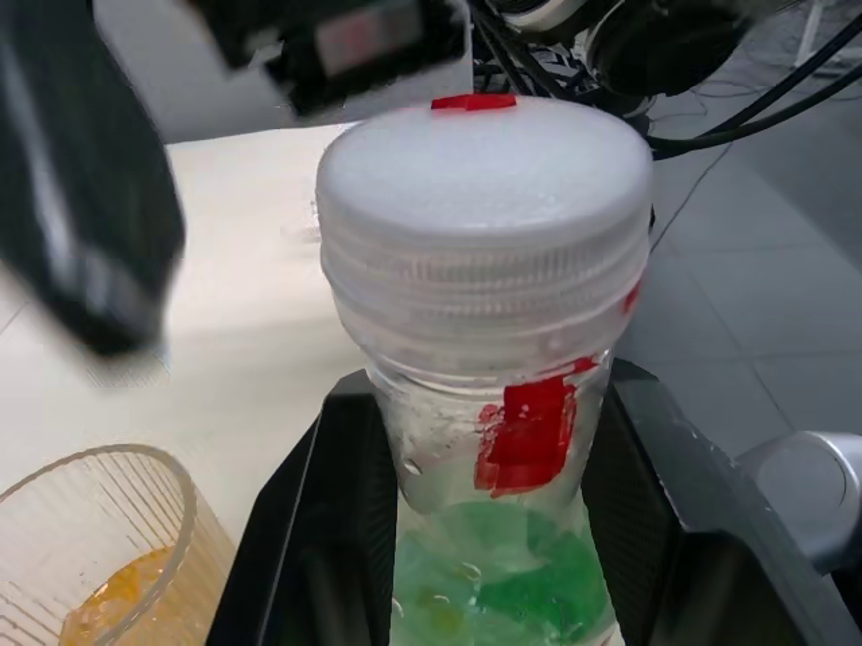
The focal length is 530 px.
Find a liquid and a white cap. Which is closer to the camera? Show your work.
Liquid: at (525, 584), depth ≈ 8.3 cm
White cap: at (516, 195), depth ≈ 5.4 cm
Compare the depths: 5.4 < 8.3
Closer: white cap
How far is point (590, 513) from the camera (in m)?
0.07
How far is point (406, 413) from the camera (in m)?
0.07
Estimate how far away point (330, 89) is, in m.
0.11
